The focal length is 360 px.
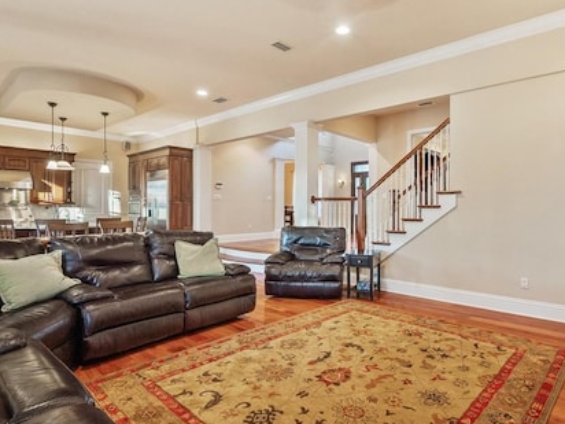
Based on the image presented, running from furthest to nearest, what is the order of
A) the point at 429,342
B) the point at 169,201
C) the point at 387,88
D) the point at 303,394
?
the point at 169,201
the point at 387,88
the point at 429,342
the point at 303,394

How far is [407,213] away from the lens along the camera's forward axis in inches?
189

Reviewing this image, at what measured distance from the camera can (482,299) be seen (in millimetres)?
3835

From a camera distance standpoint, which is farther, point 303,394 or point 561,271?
point 561,271

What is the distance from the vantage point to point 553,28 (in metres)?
3.28

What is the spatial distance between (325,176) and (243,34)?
570 centimetres

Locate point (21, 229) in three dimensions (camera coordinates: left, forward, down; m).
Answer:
(4.55, 7.00, 0.31)

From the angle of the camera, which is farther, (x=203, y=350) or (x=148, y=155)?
(x=148, y=155)

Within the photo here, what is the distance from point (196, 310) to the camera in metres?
3.48

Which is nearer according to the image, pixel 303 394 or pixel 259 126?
pixel 303 394

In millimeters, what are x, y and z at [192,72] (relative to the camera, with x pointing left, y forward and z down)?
(1217, 5202, -1965)

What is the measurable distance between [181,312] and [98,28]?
311cm

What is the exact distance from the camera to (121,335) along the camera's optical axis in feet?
9.92

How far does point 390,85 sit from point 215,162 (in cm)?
526

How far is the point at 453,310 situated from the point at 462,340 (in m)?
0.95

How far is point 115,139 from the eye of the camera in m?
9.84

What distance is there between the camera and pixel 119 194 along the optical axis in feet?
32.3

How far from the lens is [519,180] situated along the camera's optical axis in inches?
141

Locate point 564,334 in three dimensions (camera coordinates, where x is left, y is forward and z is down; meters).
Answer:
(-2.59, 2.97, 1.12)

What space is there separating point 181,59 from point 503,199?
4293mm

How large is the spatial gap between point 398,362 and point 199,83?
484 cm

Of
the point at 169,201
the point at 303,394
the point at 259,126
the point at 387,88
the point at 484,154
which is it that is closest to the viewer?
the point at 303,394

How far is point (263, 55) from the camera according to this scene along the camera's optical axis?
4.53 meters
